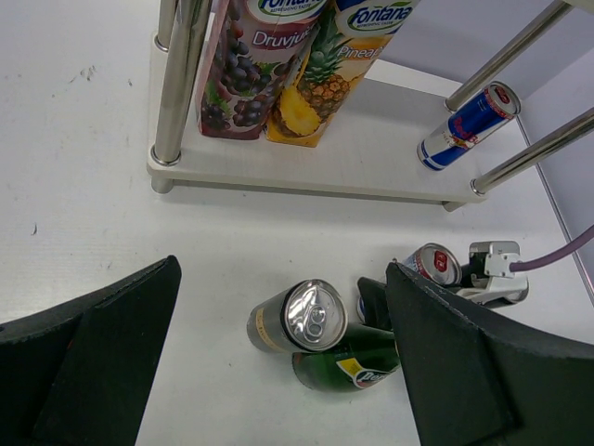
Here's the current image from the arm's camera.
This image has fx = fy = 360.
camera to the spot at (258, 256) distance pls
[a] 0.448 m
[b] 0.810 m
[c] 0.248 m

a

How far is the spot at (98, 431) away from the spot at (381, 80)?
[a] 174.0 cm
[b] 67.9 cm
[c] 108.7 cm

b

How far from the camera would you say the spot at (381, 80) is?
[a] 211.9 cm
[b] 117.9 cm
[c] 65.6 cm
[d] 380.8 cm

c

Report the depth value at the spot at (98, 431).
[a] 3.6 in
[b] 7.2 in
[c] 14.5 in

a

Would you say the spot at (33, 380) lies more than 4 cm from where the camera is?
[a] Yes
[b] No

a

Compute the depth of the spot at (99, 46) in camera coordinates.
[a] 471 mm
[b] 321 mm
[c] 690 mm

a

